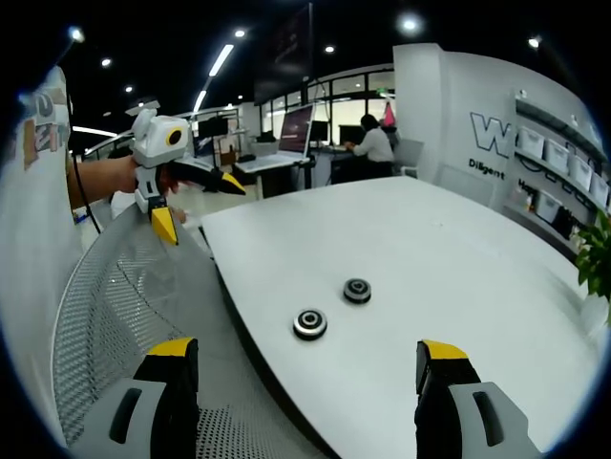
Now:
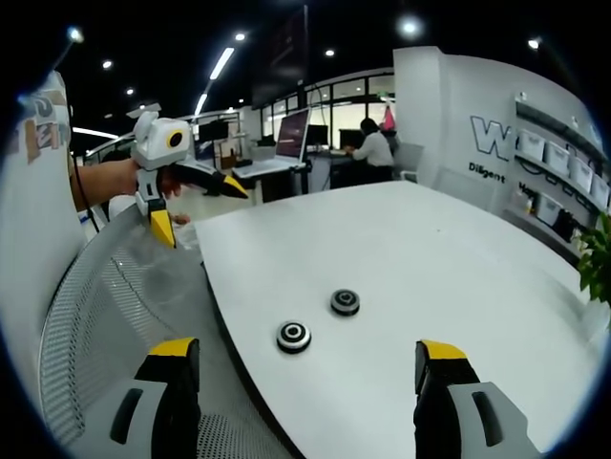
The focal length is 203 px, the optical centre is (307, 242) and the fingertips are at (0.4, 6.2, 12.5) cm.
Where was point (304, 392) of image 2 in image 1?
[322, 378]
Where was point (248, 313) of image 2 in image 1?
[262, 302]
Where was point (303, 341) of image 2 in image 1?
[320, 329]
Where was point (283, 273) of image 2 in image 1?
[293, 265]
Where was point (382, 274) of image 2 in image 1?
[390, 265]
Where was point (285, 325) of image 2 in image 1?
[302, 313]
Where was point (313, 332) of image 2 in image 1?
[328, 320]
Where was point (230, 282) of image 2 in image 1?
[241, 274]
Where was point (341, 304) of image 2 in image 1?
[353, 292]
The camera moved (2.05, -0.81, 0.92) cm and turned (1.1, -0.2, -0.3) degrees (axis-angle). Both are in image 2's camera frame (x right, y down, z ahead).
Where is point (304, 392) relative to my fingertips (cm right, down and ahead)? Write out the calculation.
In image 1: (322, 378)
Lens distortion: too large to triangulate
Depth by eye ≈ 17.6 cm
Right of the camera ≈ -0.4 cm
Down from the camera ≈ 16.2 cm
From the fingertips = (right, down, depth) - fingertips = (-0.4, 16.2, 17.6) - (0.4, 6.2, 12.5) = (-0.8, 10.0, 5.1) cm
Between the fingers? no
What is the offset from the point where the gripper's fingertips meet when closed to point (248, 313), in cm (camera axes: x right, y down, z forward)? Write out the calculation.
In image 1: (262, 302)
Lens distortion: too large to triangulate
Depth by eye ≈ 27.7 cm
Right of the camera ≈ -8.7 cm
Down from the camera ≈ 10.4 cm
From the fingertips = (right, down, depth) - fingertips = (-8.7, 10.4, 27.7) - (0.4, 6.2, 12.5) = (-9.1, 4.2, 15.2) cm
Between the fingers? no
